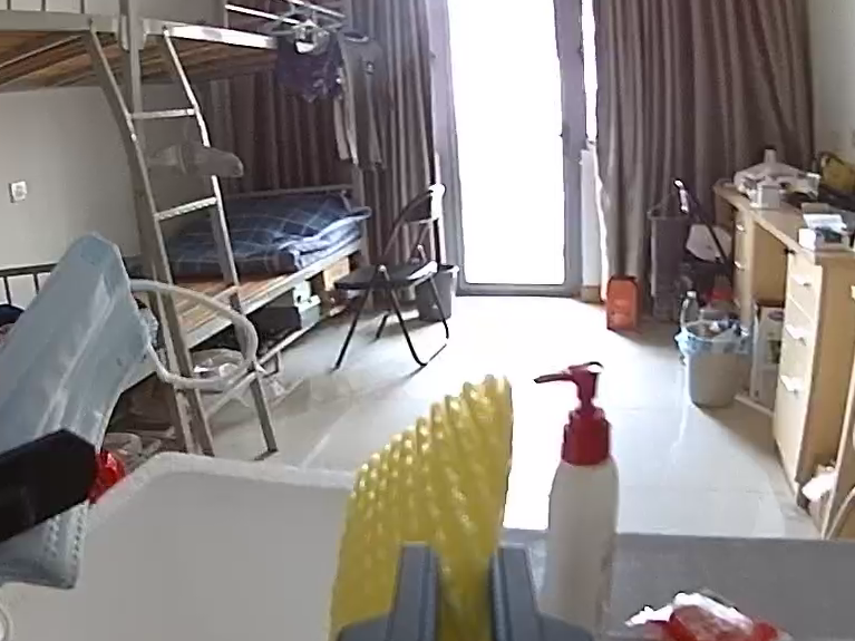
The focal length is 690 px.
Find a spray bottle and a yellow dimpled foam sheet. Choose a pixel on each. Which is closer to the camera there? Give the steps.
Spray bottle: at (581, 507), depth ≈ 35.6 cm
Yellow dimpled foam sheet: at (438, 483), depth ≈ 14.4 cm
Compare the depths: 14.4 < 35.6
Closer: yellow dimpled foam sheet
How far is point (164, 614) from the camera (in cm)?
32.8
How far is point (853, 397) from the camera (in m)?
1.343
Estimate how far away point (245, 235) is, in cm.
327.7
